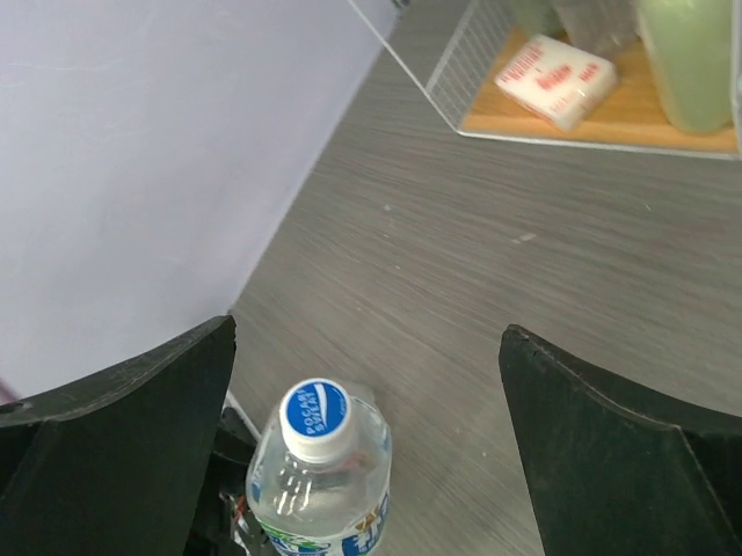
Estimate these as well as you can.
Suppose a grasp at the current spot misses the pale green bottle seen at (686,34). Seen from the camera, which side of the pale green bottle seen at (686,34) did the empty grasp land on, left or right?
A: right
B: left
B: left
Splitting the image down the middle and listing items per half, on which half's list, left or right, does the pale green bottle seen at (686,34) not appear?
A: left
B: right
A: left
